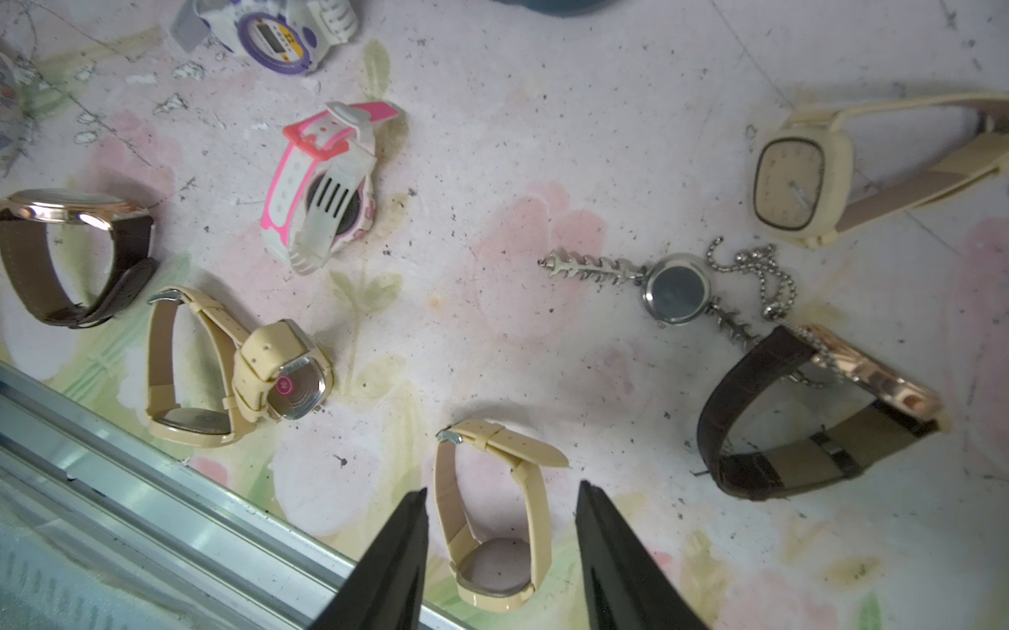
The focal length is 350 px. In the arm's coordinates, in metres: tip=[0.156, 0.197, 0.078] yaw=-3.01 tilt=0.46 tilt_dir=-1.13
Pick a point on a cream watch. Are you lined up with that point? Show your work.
Cream watch: pixel (494, 524)
Going straight down, the gripper lands at: (518, 441)
Error right in the image ~ -0.014 m
Error up in the image ~ -0.049 m
Image right, in the arm's axes = (cos(yaw), sin(yaw)) = (cos(-3.01), sin(-3.01)) = (-0.991, -0.131)
Image up, in the arm's axes = (-sin(yaw), cos(yaw)) = (0.131, -0.991)
Move = error right * image right + error up * image up = -0.014 * (-0.991, -0.131) + (-0.049) * (0.131, -0.991) = (0.007, 0.050) m
New position = tip + move = (0.156, 0.197) + (0.007, 0.050) = (0.163, 0.247) m
Distance to move = sqrt(0.007**2 + 0.050**2) = 0.050 m
Lined up (within 0.02 m)? 0.050 >= 0.02, so no
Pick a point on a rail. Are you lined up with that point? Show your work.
Rail: pixel (163, 507)
Going straight down, the gripper lands at: (518, 441)
Error right in the image ~ -0.205 m
Error up in the image ~ -0.061 m
Image right, in the arm's axes = (cos(yaw), sin(yaw)) = (cos(-3.01), sin(-3.01)) = (-0.991, -0.131)
Image up, in the arm's axes = (-sin(yaw), cos(yaw)) = (0.131, -0.991)
Move = error right * image right + error up * image up = -0.205 * (-0.991, -0.131) + (-0.061) * (0.131, -0.991) = (0.195, 0.087) m
New position = tip + move = (0.156, 0.197) + (0.195, 0.087) = (0.351, 0.284) m
Distance to move = sqrt(0.195**2 + 0.087**2) = 0.214 m
Lined up (within 0.02 m)? 0.214 >= 0.02, so no
